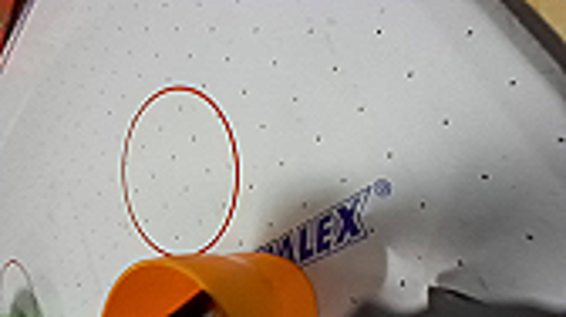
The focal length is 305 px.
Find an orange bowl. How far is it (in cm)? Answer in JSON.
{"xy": [210, 284], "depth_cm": 11.1}
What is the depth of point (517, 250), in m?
0.114
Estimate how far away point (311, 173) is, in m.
0.161
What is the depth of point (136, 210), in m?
0.247
